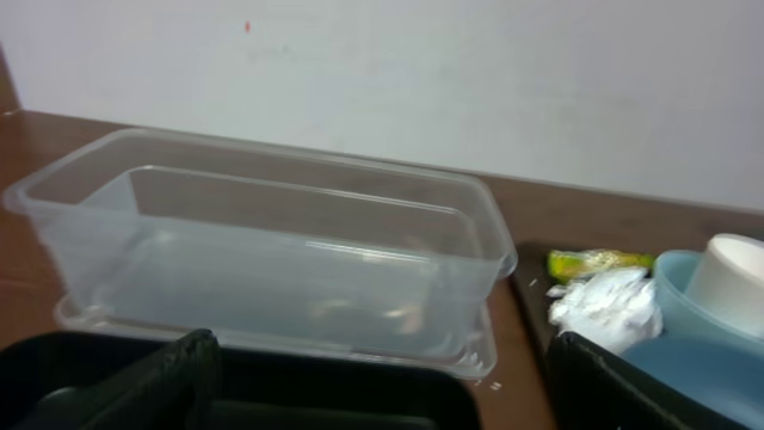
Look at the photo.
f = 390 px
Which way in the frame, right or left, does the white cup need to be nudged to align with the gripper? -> left
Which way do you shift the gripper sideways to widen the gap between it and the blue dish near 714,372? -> left
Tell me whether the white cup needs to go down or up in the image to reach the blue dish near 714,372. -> down
